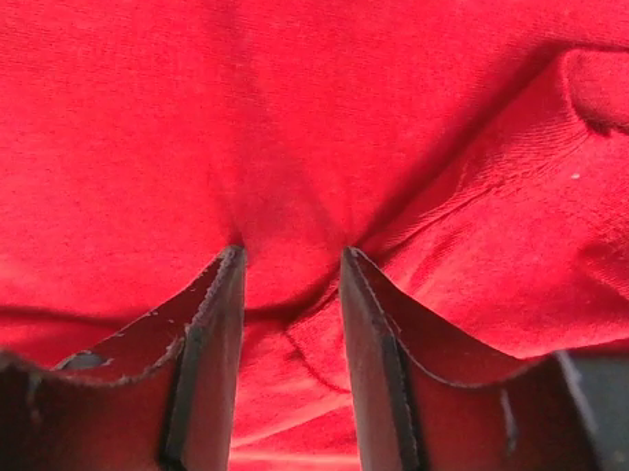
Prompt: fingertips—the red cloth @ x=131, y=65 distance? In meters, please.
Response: 0.067

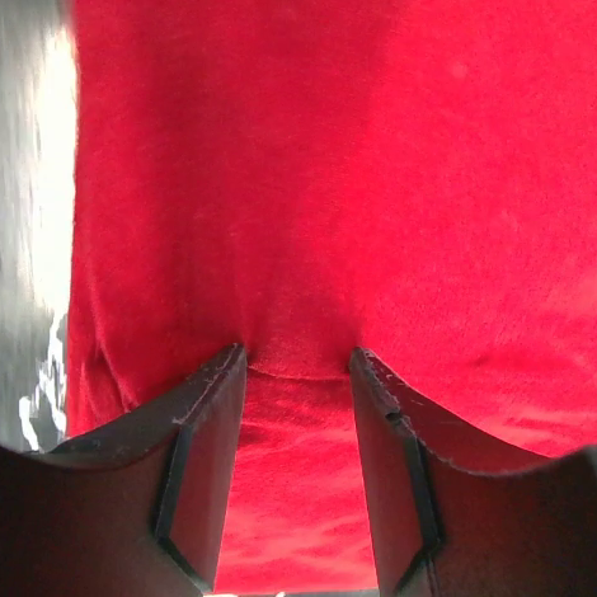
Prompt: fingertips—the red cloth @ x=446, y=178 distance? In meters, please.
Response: 0.067

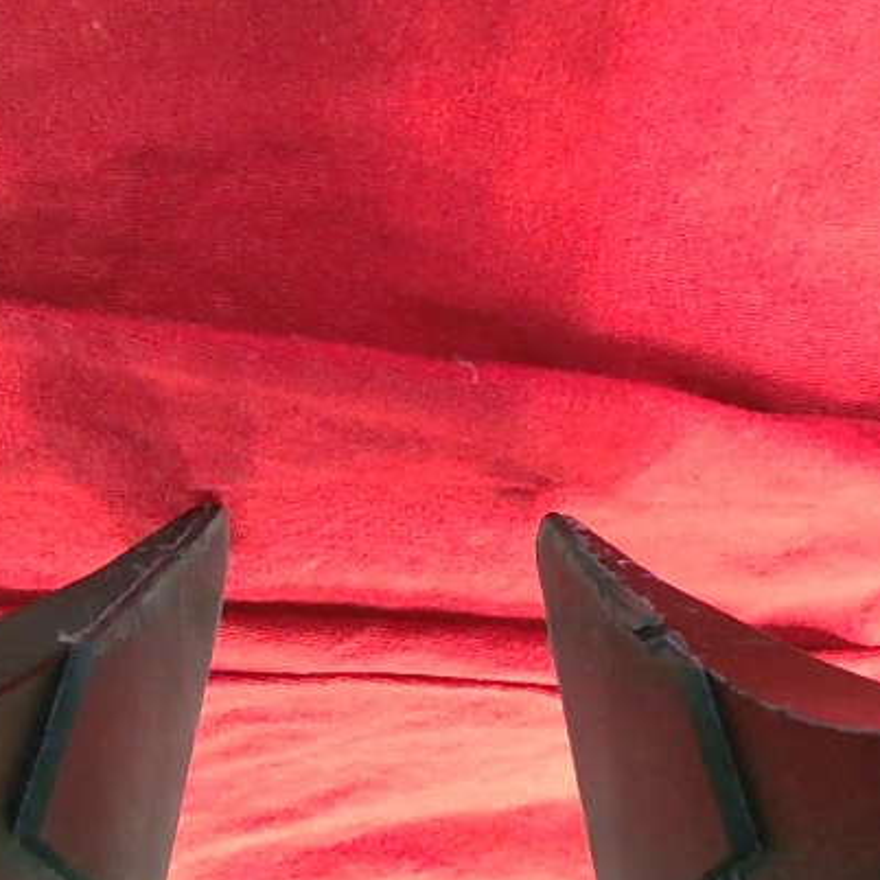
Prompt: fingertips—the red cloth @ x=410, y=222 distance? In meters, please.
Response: 0.056

